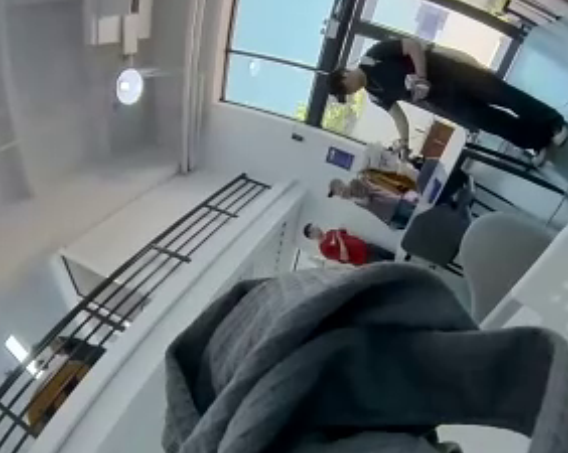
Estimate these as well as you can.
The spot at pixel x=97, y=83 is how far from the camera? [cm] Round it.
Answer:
About 470 centimetres.
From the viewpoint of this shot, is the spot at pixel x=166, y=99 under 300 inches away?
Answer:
yes
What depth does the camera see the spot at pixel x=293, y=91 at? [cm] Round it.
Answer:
That's 544 centimetres.
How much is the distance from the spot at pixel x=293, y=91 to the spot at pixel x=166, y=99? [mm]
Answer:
About 2299 millimetres, straight-line.
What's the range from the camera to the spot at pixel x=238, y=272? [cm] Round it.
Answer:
It's 390 centimetres away.
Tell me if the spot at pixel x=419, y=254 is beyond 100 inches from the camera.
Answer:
no
